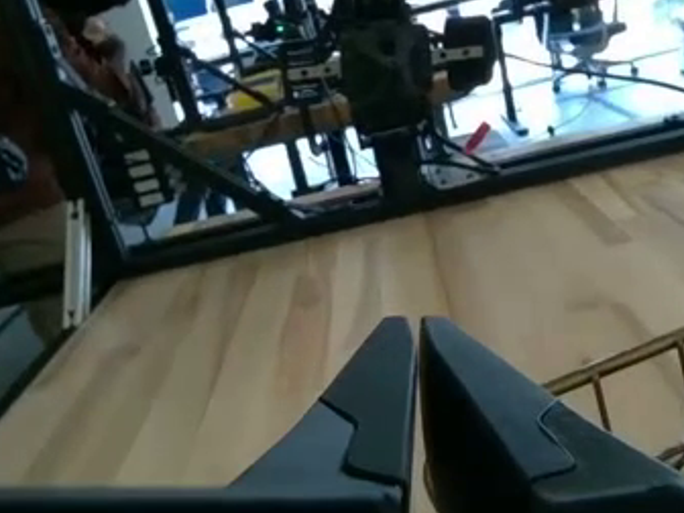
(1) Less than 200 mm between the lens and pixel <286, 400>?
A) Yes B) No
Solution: B
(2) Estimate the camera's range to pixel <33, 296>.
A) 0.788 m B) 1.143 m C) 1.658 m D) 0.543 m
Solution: A
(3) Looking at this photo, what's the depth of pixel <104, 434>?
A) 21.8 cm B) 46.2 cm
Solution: B
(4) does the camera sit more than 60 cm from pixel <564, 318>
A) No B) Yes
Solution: A
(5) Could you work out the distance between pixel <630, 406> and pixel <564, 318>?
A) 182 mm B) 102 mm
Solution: B
